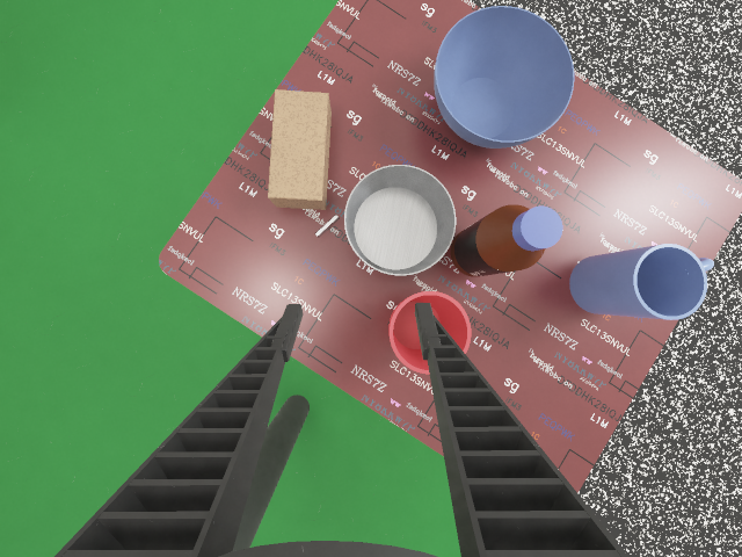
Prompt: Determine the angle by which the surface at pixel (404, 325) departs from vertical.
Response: 90 degrees.

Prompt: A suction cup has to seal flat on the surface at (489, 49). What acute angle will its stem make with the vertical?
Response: 56 degrees.

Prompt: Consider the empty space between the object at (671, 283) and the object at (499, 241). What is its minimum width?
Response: 83 mm.

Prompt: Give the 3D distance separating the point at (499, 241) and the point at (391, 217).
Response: 131 mm.

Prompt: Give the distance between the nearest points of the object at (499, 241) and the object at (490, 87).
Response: 68 mm.

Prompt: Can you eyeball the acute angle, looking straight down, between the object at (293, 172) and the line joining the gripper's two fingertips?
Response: 87 degrees.

